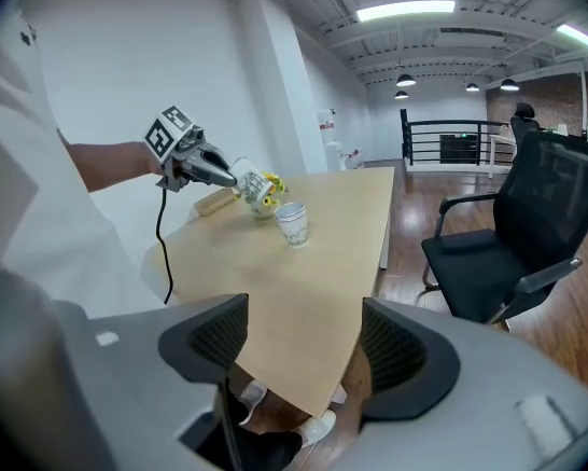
the standing cup at (293,222) camera depth	37 centimeters
sensor-to-point at (372,152) distance	479 centimeters
the point at (413,183) z-depth	218 centimeters
